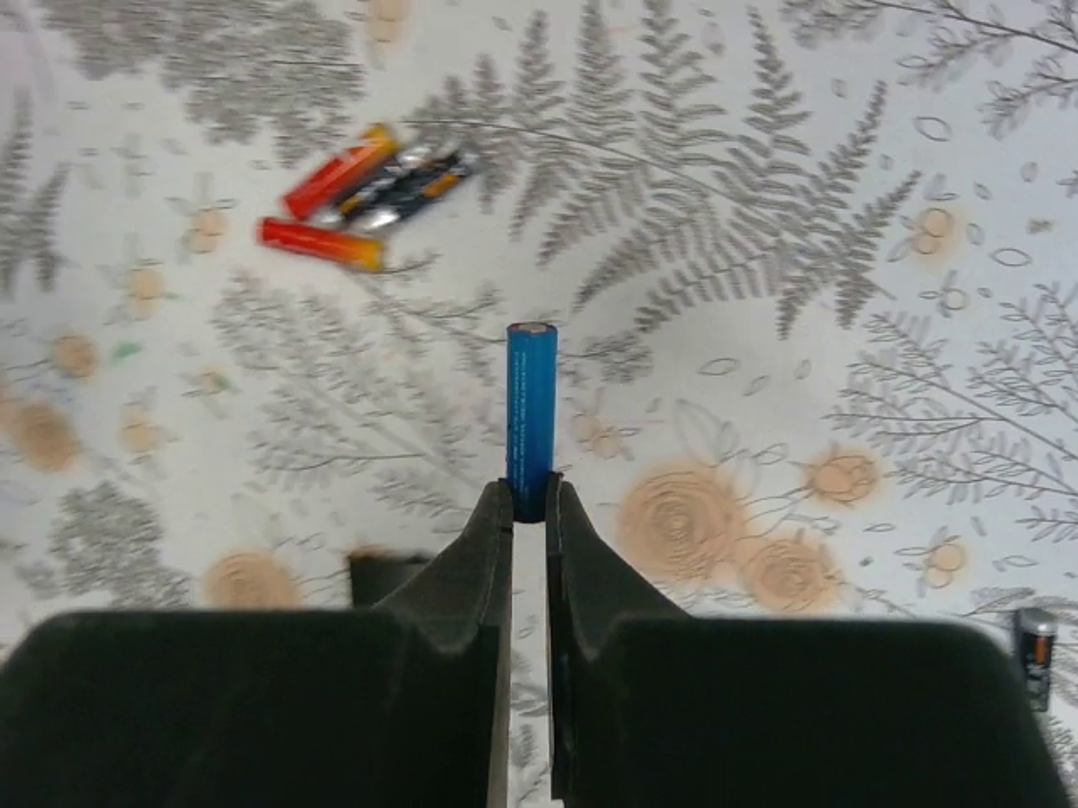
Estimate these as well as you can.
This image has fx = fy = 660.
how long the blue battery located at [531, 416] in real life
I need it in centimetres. Approximately 4.2 centimetres
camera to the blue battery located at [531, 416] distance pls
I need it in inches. Approximately 5.3 inches
